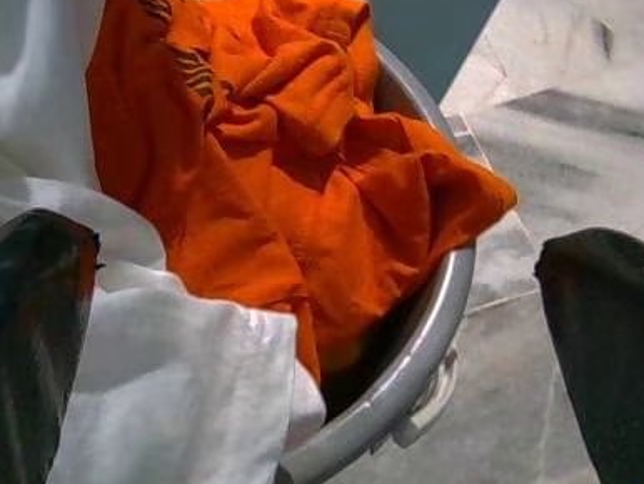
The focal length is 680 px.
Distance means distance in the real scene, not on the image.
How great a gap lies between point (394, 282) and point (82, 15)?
0.180 m

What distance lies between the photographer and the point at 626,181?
112.4 centimetres

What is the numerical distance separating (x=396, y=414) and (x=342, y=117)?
0.146 meters

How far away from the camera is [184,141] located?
0.909 feet

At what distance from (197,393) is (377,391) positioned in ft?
0.301

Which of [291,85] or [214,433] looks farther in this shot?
[291,85]

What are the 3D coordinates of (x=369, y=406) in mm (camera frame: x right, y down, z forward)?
(18, 64, 268)

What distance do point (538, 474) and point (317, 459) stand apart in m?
0.685

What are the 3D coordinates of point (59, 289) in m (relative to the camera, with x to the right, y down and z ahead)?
(-0.034, 0.006, 0.084)

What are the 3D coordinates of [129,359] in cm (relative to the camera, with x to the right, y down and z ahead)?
(-5.7, 3.5, 19.6)

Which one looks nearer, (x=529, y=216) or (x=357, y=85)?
(x=357, y=85)

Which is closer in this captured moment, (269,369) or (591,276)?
(591,276)

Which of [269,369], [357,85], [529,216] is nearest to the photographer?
[269,369]

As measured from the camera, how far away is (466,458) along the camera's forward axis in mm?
847

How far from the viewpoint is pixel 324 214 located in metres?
0.318

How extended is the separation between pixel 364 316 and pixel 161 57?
0.476 ft

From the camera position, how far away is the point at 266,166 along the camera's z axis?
0.308 metres

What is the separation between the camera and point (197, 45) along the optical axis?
30.2 centimetres

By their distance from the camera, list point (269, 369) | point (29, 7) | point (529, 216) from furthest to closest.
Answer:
1. point (529, 216)
2. point (269, 369)
3. point (29, 7)

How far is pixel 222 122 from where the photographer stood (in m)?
0.299

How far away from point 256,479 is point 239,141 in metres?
0.151

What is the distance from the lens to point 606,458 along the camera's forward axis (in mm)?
88

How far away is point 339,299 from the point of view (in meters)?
0.307
